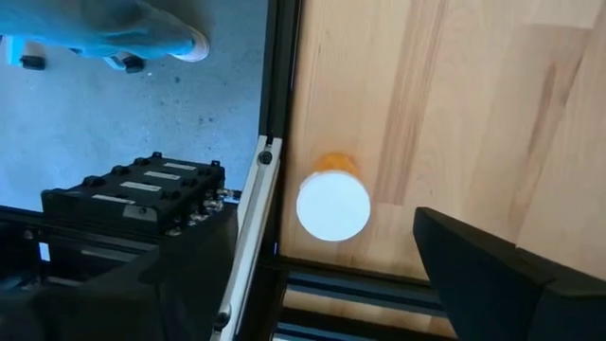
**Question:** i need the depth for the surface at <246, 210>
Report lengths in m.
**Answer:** 0.214 m

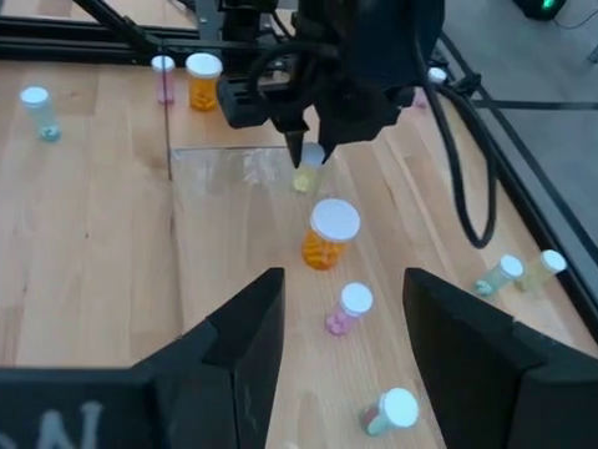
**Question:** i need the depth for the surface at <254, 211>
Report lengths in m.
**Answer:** 0.440 m

